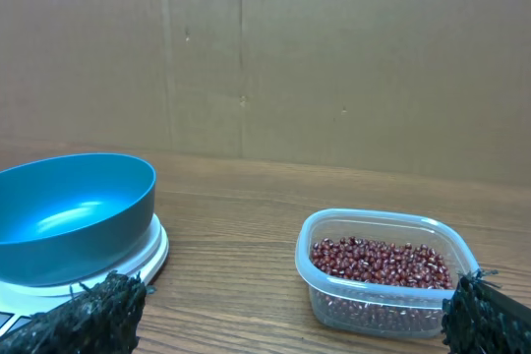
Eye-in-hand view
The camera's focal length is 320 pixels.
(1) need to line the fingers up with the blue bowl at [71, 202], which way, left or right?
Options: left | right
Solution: left
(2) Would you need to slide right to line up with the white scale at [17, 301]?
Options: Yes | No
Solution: No
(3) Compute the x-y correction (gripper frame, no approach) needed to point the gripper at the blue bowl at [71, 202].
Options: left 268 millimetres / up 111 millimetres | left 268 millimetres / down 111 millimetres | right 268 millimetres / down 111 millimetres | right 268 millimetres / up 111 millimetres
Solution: left 268 millimetres / down 111 millimetres
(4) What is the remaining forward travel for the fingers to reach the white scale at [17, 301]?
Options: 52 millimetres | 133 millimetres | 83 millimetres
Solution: 133 millimetres
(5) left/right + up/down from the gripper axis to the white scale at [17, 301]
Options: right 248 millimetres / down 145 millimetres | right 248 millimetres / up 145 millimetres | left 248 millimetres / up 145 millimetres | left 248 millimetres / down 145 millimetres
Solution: left 248 millimetres / down 145 millimetres
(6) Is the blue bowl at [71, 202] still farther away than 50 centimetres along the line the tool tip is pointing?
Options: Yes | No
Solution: No
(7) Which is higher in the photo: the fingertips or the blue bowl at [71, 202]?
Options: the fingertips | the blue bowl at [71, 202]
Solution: the blue bowl at [71, 202]
